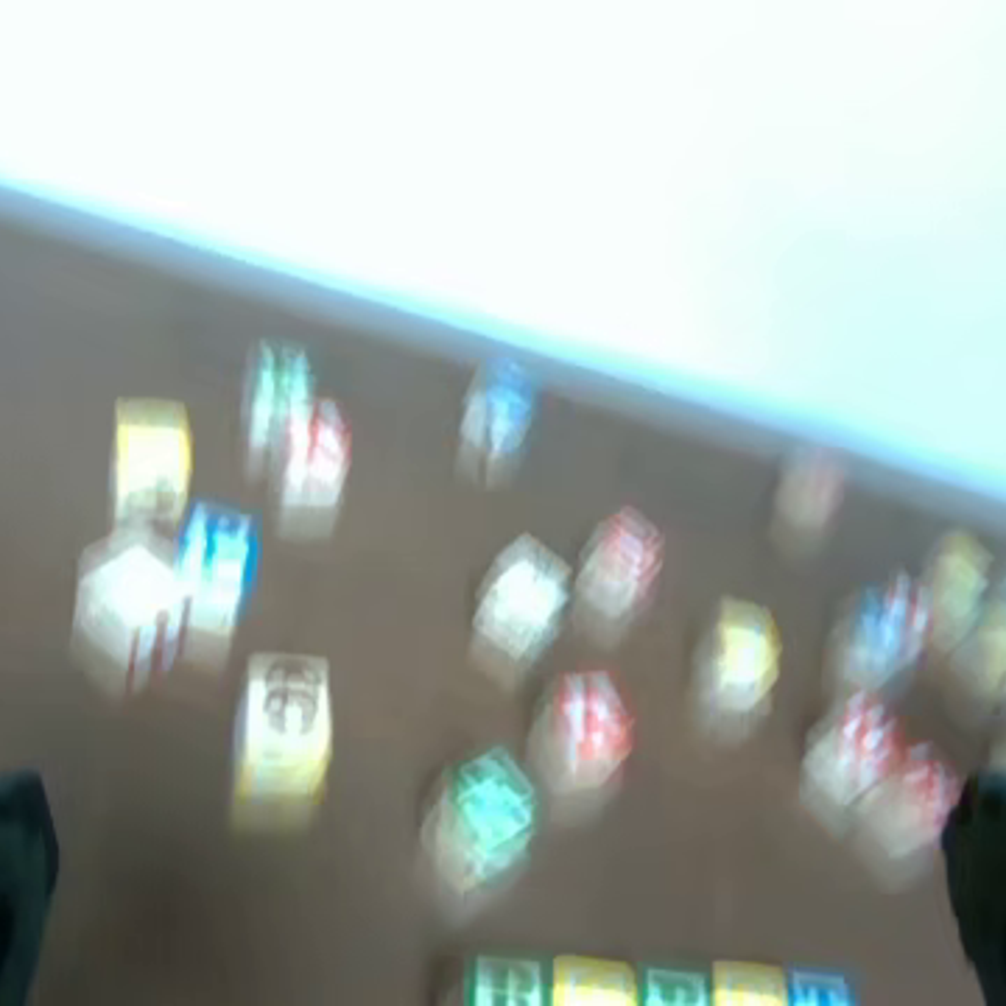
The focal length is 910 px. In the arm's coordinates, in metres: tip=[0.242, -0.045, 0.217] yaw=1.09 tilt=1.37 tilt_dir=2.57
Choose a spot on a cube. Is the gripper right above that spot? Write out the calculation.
Cube: pixel (155, 459)
Spot straight below the gripper: below the picture
Error right in the picture ≈ -0.077 m
Error up in the picture ≈ 0.264 m
Picture right, in the arm's axes = (cos(yaw), sin(yaw)) = (cos(1.09), sin(1.09)) = (0.462, 0.887)
Picture up, in the arm's axes = (-sin(yaw), cos(yaw)) = (-0.887, 0.462)
Move = error right × picture right + error up × picture up = -0.077 × (0.462, 0.887) + 0.264 × (-0.887, 0.462) = (-0.270, 0.054) m
Target = tip + move = (0.242, -0.045) + (-0.270, 0.054) = (-0.028, 0.009) m
Length of the move = √((-0.270)² + 0.054²) = 0.275 m
Lined up (within 0.02 m)? 0.275 ≥ 0.02, so no
